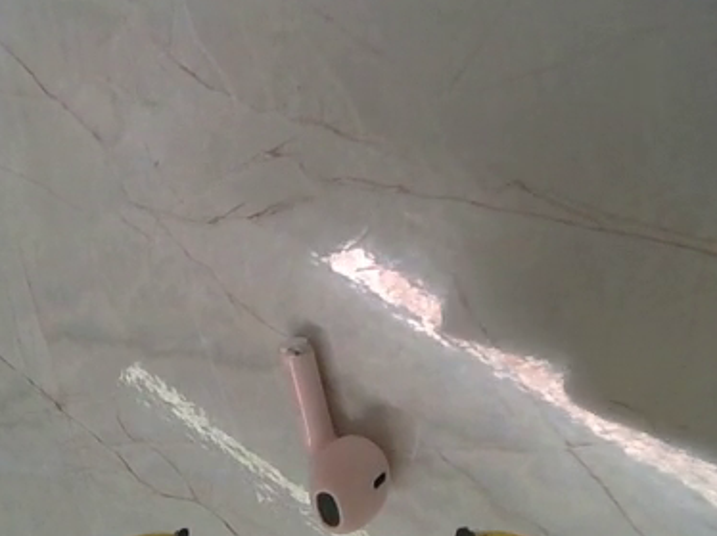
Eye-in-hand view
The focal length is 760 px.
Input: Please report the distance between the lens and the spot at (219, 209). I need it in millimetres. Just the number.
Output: 130
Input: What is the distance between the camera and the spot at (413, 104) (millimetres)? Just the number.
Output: 108
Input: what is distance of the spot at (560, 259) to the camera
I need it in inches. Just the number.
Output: 4.2
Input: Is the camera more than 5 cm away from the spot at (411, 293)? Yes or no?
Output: yes
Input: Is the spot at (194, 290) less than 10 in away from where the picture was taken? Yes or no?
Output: yes
